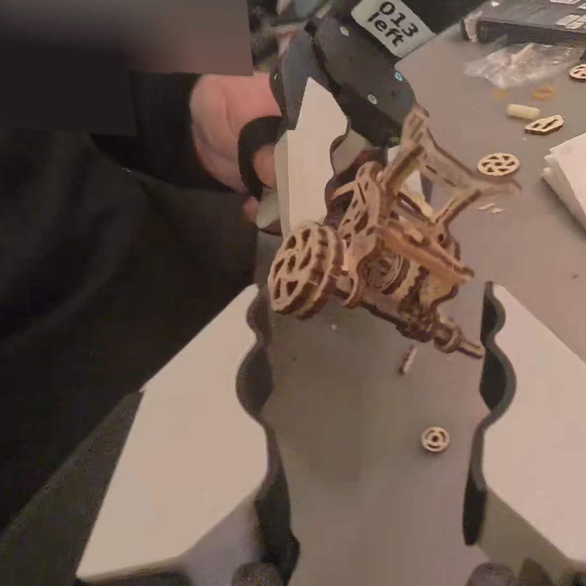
Can you tell how far the wheel at column 305, row 280 is from the camera?
A: 143 millimeters B: 84 millimeters
Answer:
A: 143 millimeters
How far does the black box at column 564, row 17 lie from the point of view of this shot?
A: 1000 millimeters B: 455 millimeters C: 2197 millimeters
Answer:
B: 455 millimeters
distance from camera to the model at column 399, row 250?
A: 158 millimeters B: 321 millimeters
Answer:
A: 158 millimeters
